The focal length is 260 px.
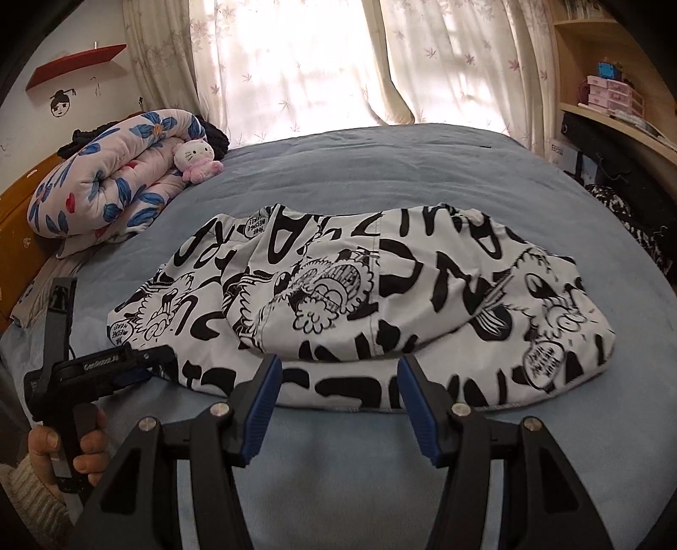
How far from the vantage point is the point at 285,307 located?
21.1 centimetres

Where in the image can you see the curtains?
(317, 64)

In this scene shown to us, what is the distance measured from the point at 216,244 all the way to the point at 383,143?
65.6 centimetres

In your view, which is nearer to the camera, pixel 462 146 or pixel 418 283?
pixel 418 283

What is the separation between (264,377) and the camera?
0.321ft

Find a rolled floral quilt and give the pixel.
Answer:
(110, 178)

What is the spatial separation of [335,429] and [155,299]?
32.2cm

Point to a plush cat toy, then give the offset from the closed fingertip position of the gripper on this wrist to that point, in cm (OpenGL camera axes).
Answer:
(197, 159), offset (-52.6, 52.7, -63.8)

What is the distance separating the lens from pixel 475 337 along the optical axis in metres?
0.198

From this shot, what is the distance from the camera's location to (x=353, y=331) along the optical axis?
0.187 meters

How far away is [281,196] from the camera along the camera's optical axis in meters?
0.547

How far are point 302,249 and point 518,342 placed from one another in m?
0.262

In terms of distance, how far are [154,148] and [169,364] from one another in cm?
86.3

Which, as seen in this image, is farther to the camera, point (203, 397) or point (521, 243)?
point (521, 243)

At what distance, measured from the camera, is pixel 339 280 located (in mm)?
214

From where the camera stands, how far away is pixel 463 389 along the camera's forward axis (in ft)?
0.540

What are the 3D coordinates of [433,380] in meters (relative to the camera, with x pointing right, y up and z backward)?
(0.069, -0.065, -0.174)

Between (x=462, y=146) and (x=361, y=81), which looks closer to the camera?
(x=462, y=146)

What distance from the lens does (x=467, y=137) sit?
2.512ft

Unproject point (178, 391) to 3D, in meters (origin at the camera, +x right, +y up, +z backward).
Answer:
(-0.159, -0.099, -0.208)
